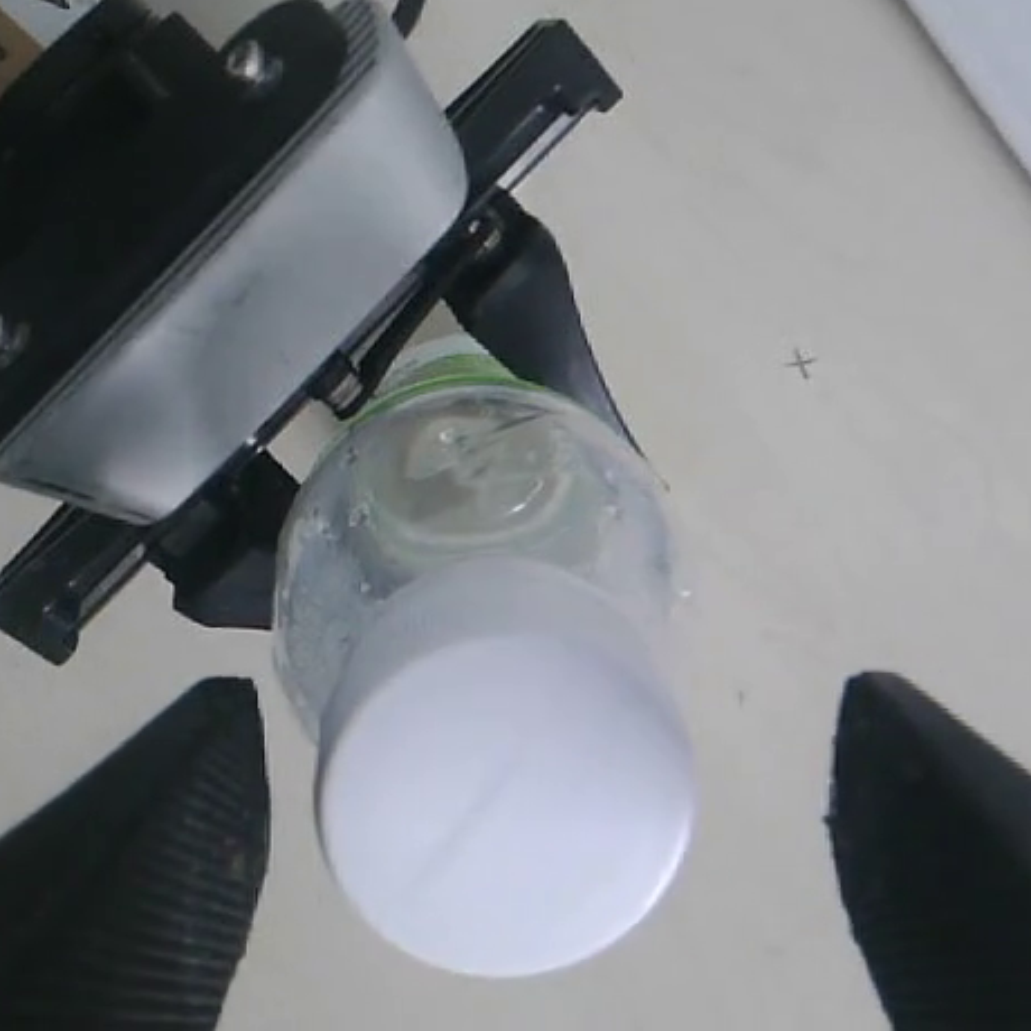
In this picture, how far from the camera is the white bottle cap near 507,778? About 0.116 m.
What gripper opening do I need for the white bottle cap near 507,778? Just about 0.039 m.
